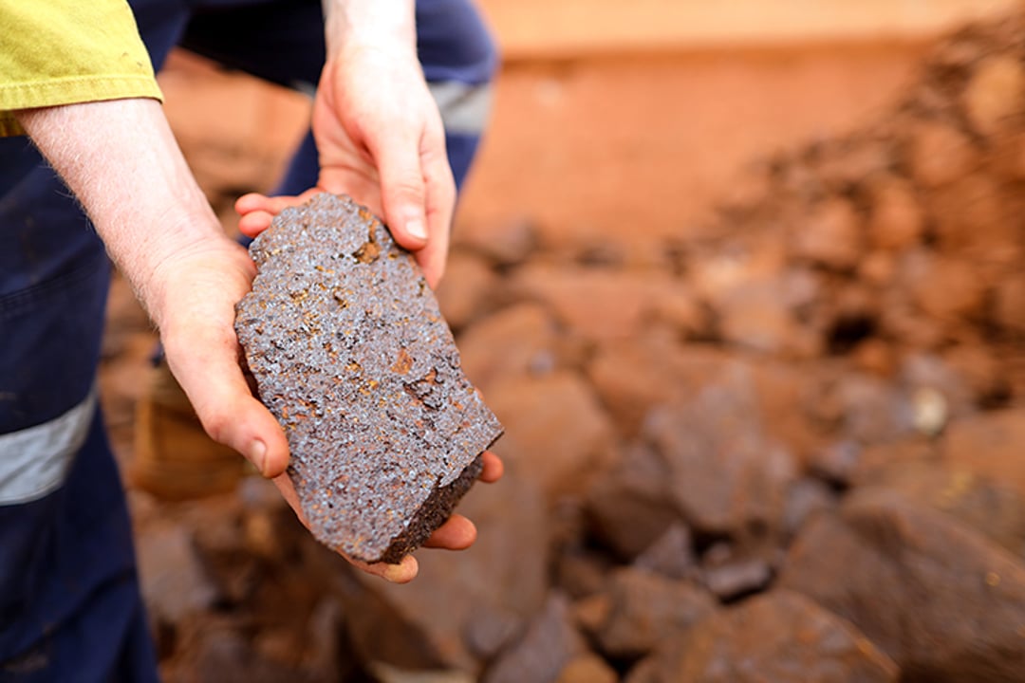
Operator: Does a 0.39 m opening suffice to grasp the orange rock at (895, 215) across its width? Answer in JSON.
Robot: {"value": true}
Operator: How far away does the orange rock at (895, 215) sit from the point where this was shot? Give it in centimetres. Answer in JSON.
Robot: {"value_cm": 246.1}
